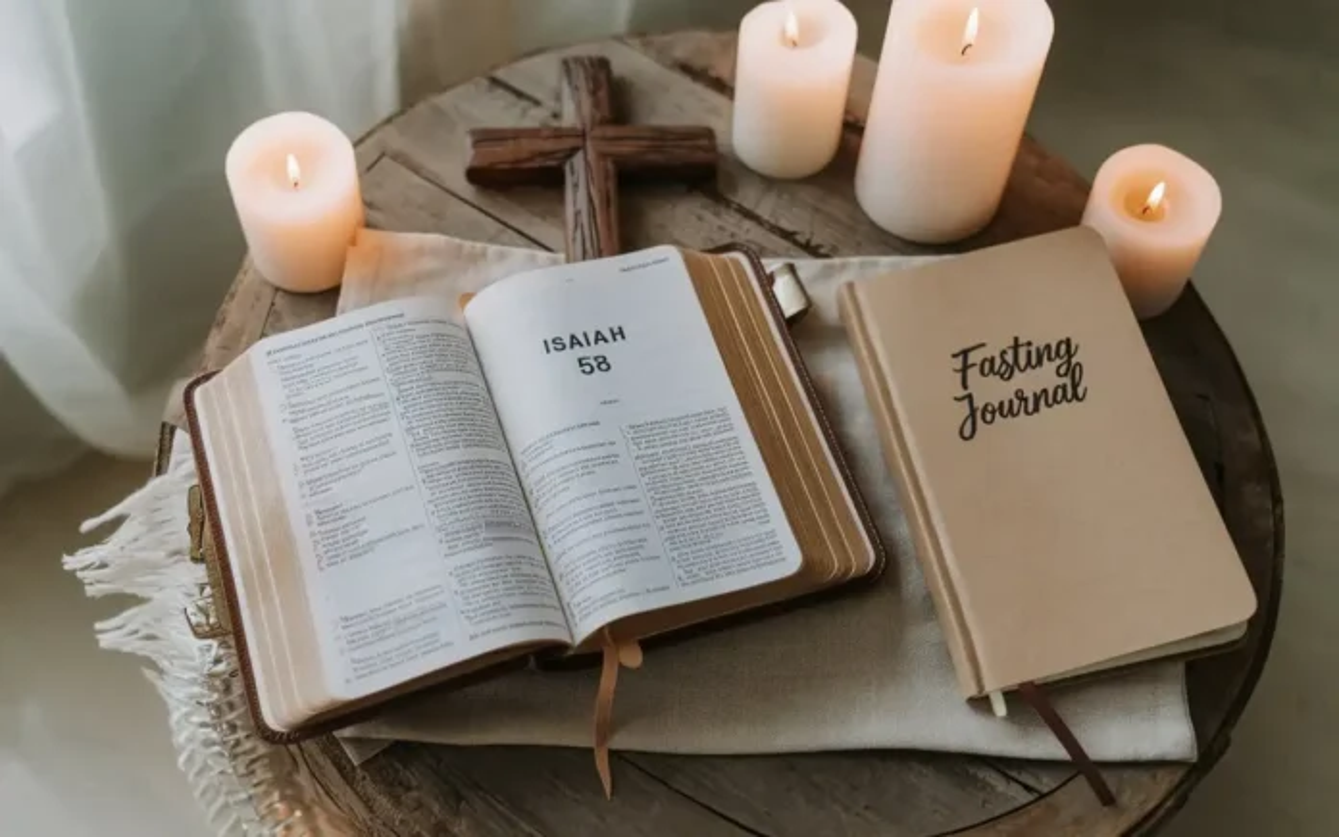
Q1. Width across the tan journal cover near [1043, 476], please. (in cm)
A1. 14.3 cm.

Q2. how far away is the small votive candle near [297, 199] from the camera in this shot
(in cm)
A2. 109.6 cm.

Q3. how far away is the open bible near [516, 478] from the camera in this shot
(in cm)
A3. 98.6 cm.

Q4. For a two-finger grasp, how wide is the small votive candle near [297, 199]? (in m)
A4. 0.066 m.

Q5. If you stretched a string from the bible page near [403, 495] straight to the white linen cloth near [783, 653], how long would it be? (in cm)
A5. 20.0 cm.

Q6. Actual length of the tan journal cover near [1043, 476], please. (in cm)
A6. 22.1 cm.

